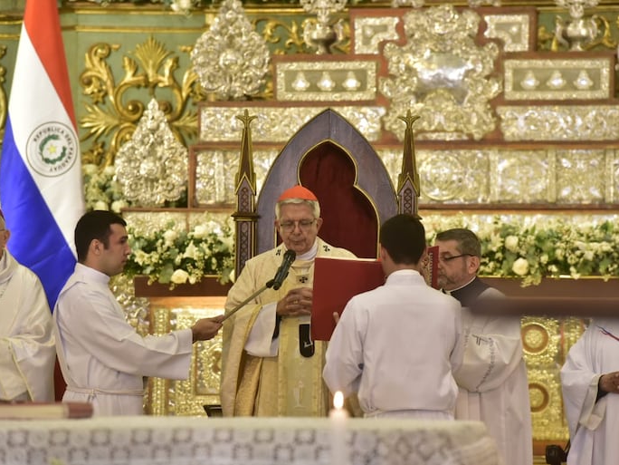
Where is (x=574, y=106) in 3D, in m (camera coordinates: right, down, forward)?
(1.95, -0.93, 16.92)

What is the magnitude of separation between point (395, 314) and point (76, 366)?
2021 mm

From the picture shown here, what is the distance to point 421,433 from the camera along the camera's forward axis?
758cm

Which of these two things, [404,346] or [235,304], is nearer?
[404,346]

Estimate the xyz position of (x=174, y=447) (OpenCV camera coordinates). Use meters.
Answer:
(-0.45, 0.71, 7.60)

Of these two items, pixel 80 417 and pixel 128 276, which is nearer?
pixel 80 417

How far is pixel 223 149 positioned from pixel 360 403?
741 centimetres

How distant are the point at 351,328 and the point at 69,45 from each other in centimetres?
1030

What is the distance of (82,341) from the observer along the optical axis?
10874 mm

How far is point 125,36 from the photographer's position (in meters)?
19.6

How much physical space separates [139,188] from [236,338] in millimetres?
5547

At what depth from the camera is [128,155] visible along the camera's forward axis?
17.2 metres

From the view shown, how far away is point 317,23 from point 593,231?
12.4ft

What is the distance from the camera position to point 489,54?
56.7 feet

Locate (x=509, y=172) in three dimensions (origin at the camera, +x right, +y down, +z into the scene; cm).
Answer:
(147, -44, 1687)

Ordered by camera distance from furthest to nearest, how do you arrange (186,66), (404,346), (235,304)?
(186,66) > (235,304) > (404,346)

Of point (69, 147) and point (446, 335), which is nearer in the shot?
point (446, 335)

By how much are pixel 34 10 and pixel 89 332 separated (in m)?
6.93

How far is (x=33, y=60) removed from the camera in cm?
1710

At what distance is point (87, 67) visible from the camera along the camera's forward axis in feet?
63.9

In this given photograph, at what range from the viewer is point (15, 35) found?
19395 millimetres

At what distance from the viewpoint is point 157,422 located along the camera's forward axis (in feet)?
25.4

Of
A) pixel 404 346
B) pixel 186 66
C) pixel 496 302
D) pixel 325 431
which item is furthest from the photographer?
pixel 186 66
